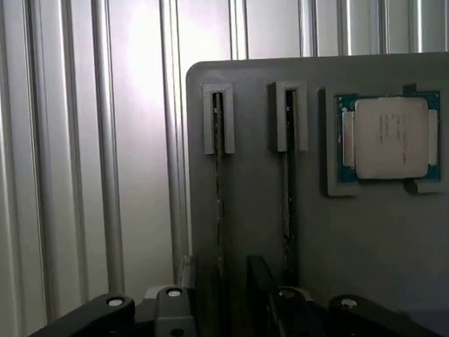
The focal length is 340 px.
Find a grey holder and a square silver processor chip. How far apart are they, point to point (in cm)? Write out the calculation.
Grey holder: at (371, 247), depth ~ 19.1 cm
Square silver processor chip: at (388, 138), depth ~ 17.5 cm
Offset in the image plane ~ 6.2 cm
Depth offset = 19.1 - 17.5 = 1.6 cm
Total distance = sqrt(offset in the image plane**2 + depth offset**2) = sqrt(6.2**2 + 1.6**2) = 6.4 cm
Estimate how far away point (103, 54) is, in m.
0.203
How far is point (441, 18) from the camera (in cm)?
19.3
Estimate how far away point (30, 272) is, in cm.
20.7
